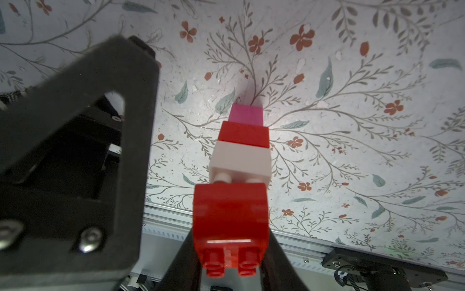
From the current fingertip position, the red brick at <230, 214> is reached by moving 0 centimeters to the left, 3 centimeters up and 1 centimeter back.
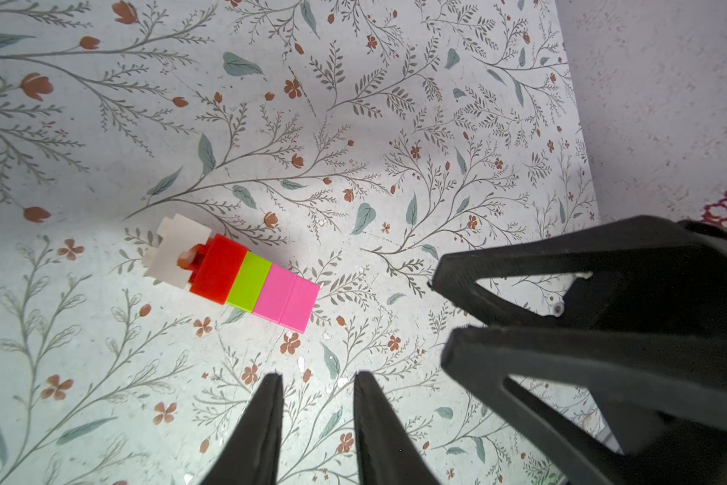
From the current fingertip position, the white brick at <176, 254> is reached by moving 8 centimeters to the left, 0 centimeters up and 7 centimeters forward.
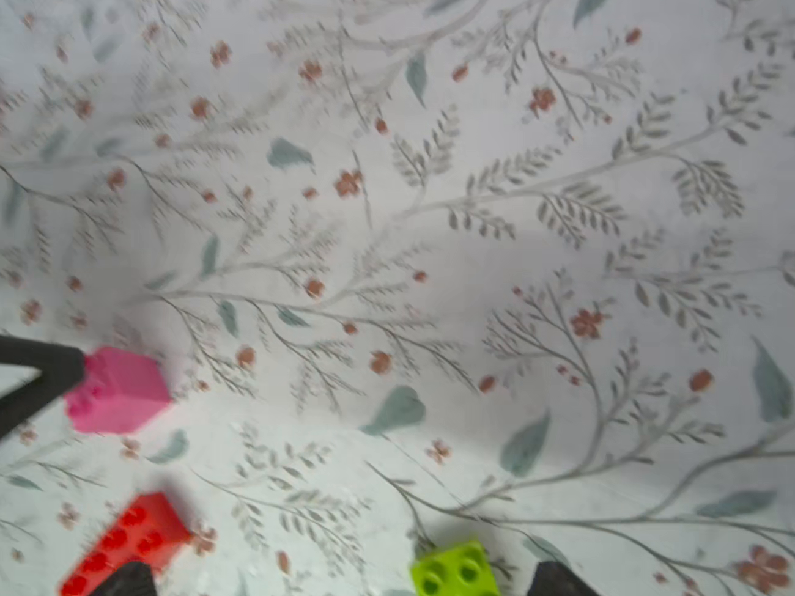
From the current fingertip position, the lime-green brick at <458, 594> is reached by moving 5 centimeters to the right, 7 centimeters down and 4 centimeters forward.
